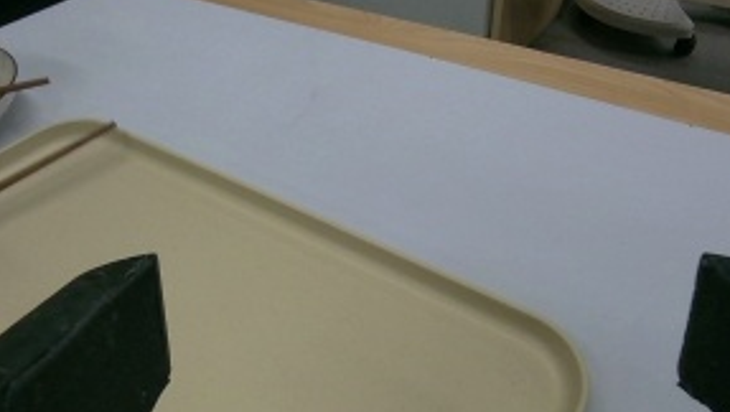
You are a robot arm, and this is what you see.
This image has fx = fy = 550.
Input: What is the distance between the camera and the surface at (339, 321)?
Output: 257 millimetres, roughly.
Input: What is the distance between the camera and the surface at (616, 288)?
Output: 266 millimetres, roughly.
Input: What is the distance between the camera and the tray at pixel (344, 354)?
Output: 242 millimetres, roughly.
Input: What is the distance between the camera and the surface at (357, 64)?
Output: 452 millimetres, roughly.
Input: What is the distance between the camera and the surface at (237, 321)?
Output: 259 millimetres, roughly.
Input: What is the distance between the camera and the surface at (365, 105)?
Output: 404 millimetres, roughly.
